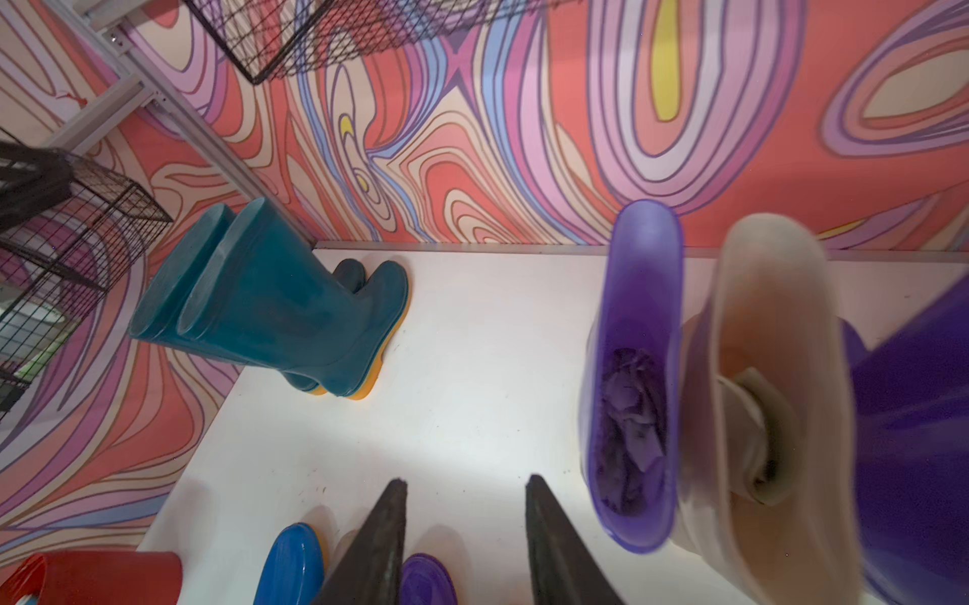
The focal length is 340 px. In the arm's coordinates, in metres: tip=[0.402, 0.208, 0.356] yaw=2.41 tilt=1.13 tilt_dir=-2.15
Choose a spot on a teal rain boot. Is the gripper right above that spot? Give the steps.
Teal rain boot: pixel (270, 309)
Going straight down, the gripper lands at: (570, 555)
Gap right in the image ~ -0.287 m
Gap up in the image ~ 0.213 m
Image right, in the arm's axes = (cos(yaw), sin(yaw)) = (cos(2.41), sin(2.41)) = (-0.744, 0.668)
Image up, in the arm's axes = (-sin(yaw), cos(yaw)) = (-0.668, -0.744)
Move = gap right * image right + gap up * image up = -0.287 * (-0.744, 0.668) + 0.213 * (-0.668, -0.744) = (0.071, -0.350) m
New position = tip + move = (0.402, 0.208) + (0.071, -0.350) = (0.473, -0.142) m
Distance to move = sqrt(0.071**2 + (-0.350)**2) = 0.357 m
Lined up (within 0.02 m)? 0.357 >= 0.02, so no
